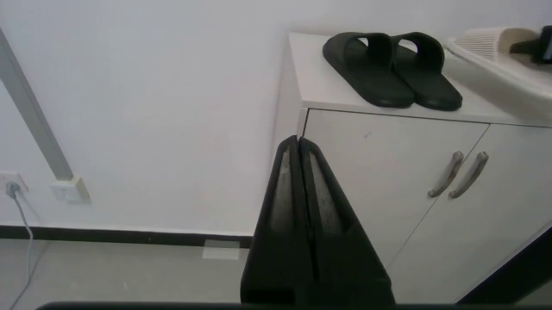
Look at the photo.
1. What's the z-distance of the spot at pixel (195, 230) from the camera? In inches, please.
The camera is 31.2 in from the spot at pixel (195, 230).
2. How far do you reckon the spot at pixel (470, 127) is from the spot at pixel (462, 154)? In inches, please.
Roughly 1.4 in.
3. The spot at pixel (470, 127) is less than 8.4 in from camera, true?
No.
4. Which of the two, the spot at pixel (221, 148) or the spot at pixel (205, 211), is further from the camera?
I think the spot at pixel (205, 211).
